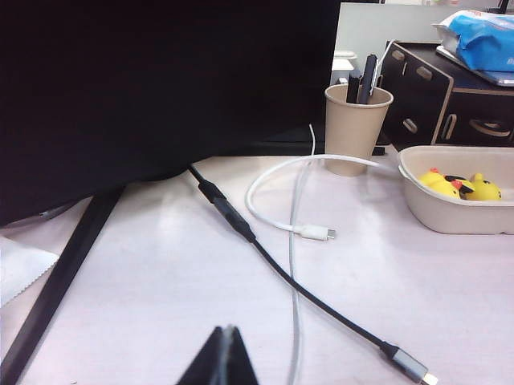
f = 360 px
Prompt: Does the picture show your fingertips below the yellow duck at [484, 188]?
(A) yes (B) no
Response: A

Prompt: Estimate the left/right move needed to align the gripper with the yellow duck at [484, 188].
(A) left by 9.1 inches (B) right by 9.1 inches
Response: B

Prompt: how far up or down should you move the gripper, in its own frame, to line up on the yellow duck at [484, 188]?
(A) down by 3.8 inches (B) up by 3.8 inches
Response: A

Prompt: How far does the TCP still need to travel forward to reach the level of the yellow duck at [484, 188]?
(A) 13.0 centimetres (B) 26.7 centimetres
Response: B

